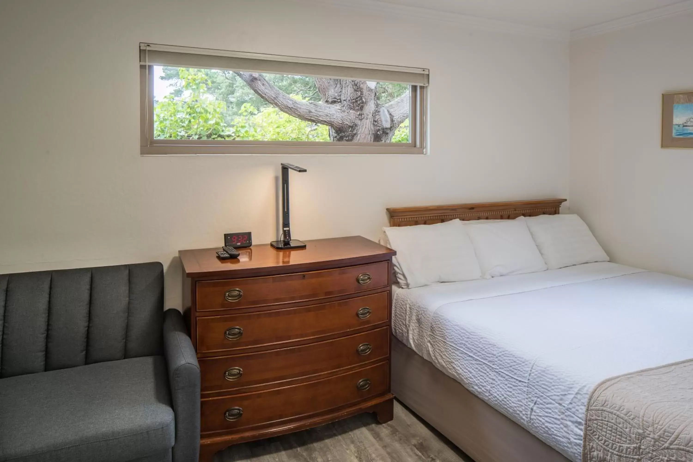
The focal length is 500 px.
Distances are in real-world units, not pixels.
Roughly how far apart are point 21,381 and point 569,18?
3.64m

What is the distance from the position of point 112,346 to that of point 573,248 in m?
2.84

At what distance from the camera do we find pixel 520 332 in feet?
6.85

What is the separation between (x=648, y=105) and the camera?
3.24 meters

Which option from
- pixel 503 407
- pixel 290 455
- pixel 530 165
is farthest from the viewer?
pixel 530 165

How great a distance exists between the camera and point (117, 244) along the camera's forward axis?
8.24 feet

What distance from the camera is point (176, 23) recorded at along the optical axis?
254cm

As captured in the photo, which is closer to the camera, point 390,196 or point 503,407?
point 503,407

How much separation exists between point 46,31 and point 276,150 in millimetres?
1202

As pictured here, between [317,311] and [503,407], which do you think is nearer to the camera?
[503,407]

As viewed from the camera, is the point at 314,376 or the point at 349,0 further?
the point at 349,0

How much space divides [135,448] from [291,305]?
2.79ft

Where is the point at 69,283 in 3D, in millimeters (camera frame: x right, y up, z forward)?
(-1251, -236, 2279)

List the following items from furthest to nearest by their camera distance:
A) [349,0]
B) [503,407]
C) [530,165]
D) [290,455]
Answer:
[530,165], [349,0], [290,455], [503,407]

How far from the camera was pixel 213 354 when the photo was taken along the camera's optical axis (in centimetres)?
220

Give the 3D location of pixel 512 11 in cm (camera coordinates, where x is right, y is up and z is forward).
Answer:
(103, 136, 313)

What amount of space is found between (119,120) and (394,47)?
1639 mm

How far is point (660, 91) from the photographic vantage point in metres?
3.17

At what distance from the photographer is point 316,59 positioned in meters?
2.87

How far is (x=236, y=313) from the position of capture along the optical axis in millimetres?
2221

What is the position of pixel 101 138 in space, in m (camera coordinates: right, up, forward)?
(-1.18, 0.45, 2.44)

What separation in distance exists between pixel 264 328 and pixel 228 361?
21 cm

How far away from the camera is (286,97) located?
292cm
